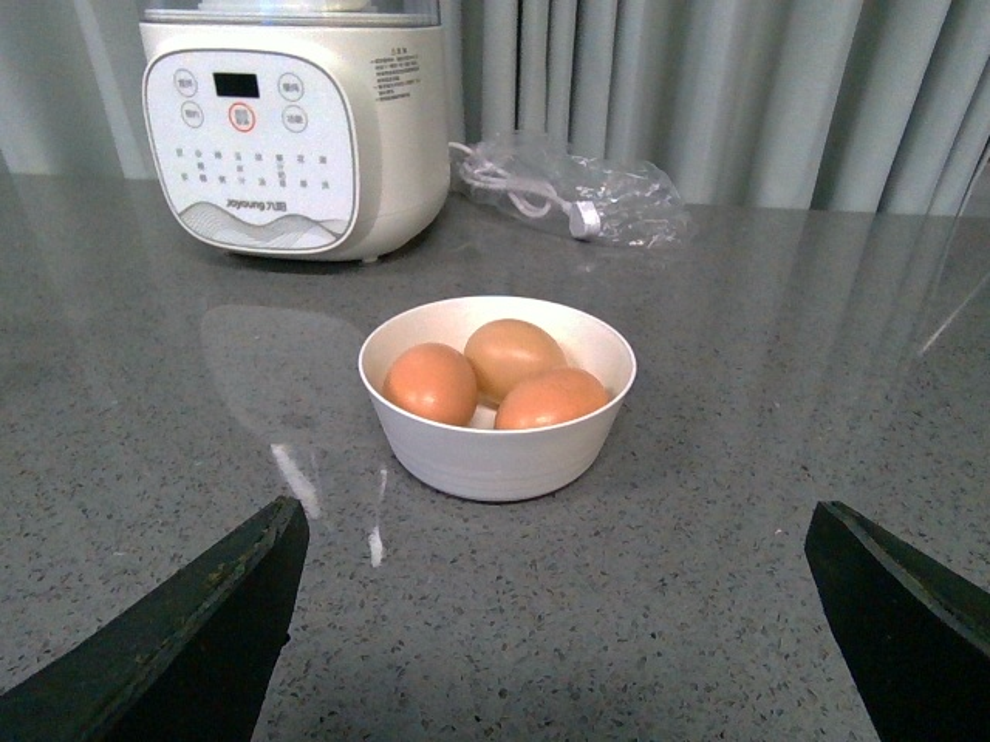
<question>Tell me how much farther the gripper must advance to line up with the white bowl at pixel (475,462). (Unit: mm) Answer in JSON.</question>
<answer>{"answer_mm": 111}</answer>
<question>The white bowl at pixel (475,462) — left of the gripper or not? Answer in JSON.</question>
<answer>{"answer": true}</answer>
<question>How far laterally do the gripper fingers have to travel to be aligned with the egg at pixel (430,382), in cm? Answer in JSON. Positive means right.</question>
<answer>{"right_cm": -3.7}</answer>
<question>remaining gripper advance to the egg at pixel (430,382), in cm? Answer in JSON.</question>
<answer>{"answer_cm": 15.4}</answer>
